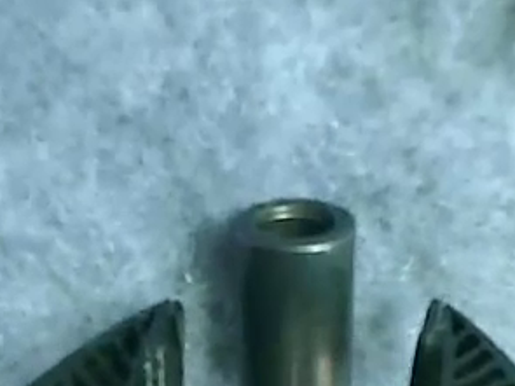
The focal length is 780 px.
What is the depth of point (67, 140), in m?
0.116
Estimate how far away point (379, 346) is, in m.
0.126
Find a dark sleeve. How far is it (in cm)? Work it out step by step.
Pixel: (297, 323)
Opposite edges: (243, 323), (351, 323)
Apparent size = 351 - 243 = 108 px
Real size ≈ 1.6 cm
Depth = focal length * real size / apparent size = 780 * 1.6 / 108 = 11.6 cm
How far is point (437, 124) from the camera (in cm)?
11.4
